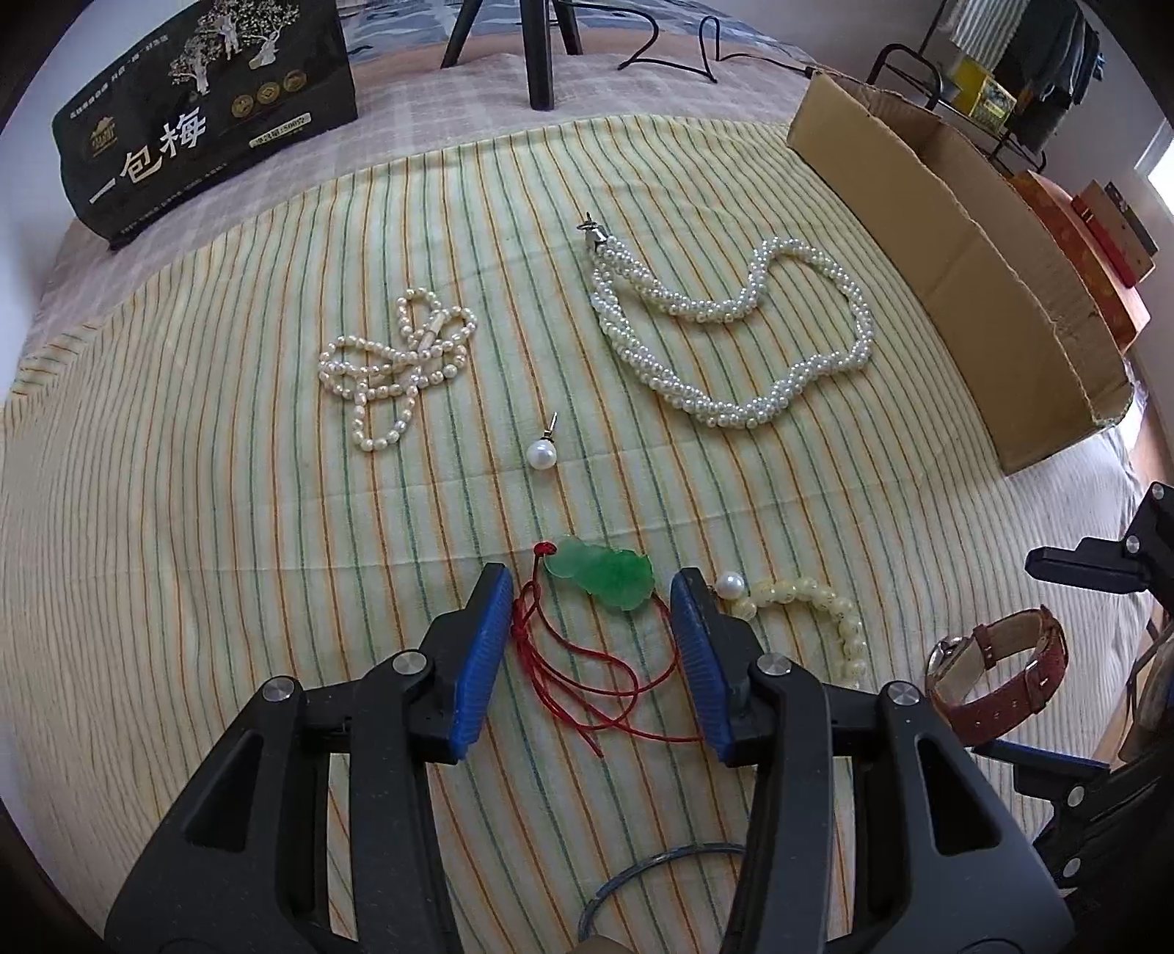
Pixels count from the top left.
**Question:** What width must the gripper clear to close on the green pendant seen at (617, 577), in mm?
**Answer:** 14

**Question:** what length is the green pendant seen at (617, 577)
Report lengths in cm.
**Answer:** 2.9

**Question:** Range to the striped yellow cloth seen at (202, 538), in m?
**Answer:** 0.111

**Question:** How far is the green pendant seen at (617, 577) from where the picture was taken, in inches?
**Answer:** 4.7

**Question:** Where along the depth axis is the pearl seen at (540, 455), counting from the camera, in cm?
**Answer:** 12.9

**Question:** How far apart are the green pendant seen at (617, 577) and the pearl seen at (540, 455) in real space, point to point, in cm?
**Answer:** 4.1

